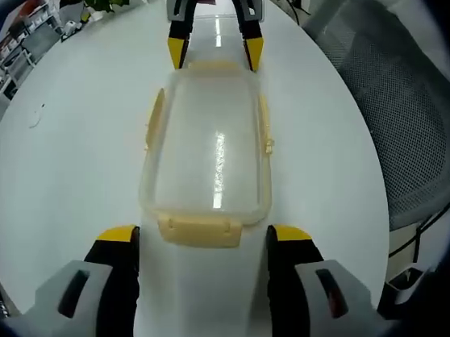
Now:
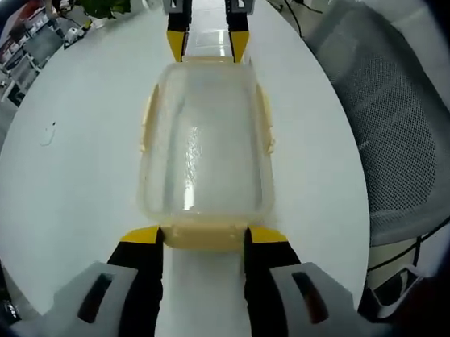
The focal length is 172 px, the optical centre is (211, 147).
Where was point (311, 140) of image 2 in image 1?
[320, 115]
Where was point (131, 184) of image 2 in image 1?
[117, 162]
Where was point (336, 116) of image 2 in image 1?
[342, 95]
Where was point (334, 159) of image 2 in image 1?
[346, 135]
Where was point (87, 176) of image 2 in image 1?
[70, 157]
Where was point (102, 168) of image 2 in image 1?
[86, 147]
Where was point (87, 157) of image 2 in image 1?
[72, 137]
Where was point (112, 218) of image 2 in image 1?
[92, 202]
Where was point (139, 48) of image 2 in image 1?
[135, 35]
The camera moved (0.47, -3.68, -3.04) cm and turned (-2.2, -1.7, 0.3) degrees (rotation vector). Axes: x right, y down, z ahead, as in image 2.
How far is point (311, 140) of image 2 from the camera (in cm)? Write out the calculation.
In image 1: (320, 115)
Lens distortion: too large to triangulate
Depth ~ 19.8 cm
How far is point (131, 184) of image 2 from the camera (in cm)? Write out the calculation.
In image 1: (117, 162)
Lens distortion: too large to triangulate
Depth ~ 19.8 cm
